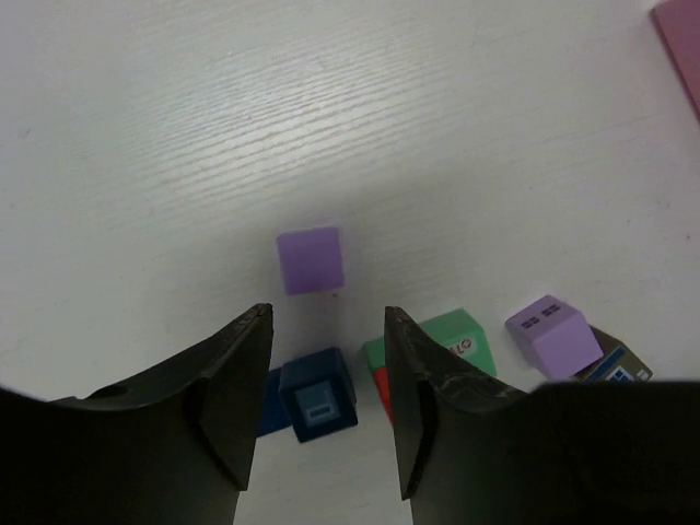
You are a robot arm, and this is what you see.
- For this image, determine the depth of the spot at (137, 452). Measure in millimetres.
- 57 mm
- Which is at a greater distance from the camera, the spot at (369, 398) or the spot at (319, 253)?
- The spot at (369, 398)
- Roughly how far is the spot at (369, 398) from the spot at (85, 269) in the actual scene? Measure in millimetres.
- 166 mm
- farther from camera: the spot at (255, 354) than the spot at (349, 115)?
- No
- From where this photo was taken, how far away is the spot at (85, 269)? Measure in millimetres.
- 218 mm
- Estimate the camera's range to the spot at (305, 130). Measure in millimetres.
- 212 mm
